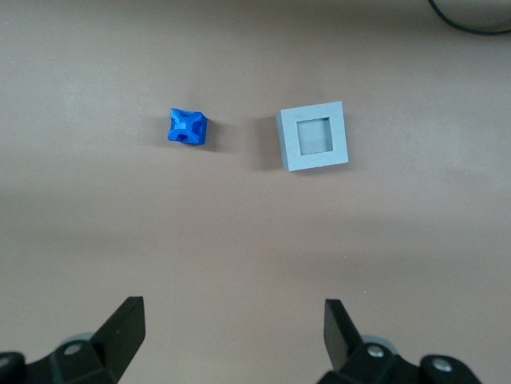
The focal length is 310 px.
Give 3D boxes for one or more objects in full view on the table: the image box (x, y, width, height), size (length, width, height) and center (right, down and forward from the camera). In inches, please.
small blue plastic block: [168, 109, 40, 36]; [1.8, 1.8, 3.7]; [-3.9, -3.8, 18.6] in

